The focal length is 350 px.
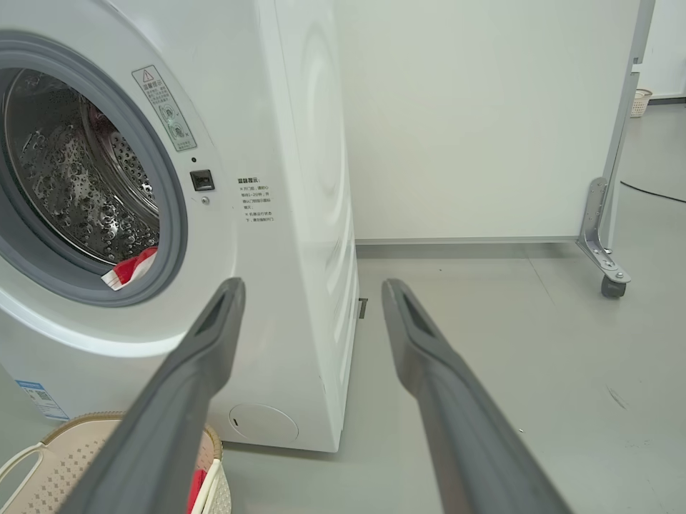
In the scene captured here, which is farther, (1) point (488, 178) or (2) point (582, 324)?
(1) point (488, 178)

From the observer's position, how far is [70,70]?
0.275 m

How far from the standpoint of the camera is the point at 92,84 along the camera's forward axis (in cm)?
28.1

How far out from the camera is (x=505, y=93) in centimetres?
75.8

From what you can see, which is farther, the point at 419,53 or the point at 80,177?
the point at 419,53

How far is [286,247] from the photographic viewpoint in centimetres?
33.5

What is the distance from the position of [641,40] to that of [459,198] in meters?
0.434

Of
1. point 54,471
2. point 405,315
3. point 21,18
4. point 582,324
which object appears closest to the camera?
point 405,315

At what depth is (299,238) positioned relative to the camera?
1.094 ft

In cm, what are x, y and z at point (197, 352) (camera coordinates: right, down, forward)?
(-3.1, 2.1, 7.3)

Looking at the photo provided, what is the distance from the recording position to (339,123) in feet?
1.868

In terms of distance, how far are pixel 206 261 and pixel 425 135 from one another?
2.060ft

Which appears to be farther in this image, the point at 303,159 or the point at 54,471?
the point at 54,471

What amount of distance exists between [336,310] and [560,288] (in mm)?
611

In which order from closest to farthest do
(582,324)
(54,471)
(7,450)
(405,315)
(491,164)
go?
(405,315) → (54,471) → (7,450) → (582,324) → (491,164)

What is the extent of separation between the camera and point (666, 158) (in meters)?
1.562

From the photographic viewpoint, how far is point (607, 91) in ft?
2.407

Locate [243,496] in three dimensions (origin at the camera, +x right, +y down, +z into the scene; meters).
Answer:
(-0.143, 0.345, 0.486)

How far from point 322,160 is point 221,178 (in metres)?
0.162

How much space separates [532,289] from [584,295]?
0.100m

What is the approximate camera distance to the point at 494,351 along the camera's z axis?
71.6 cm

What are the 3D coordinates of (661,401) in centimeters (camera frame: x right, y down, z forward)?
(50.1, 22.9, 59.4)

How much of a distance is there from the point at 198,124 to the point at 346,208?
393 mm
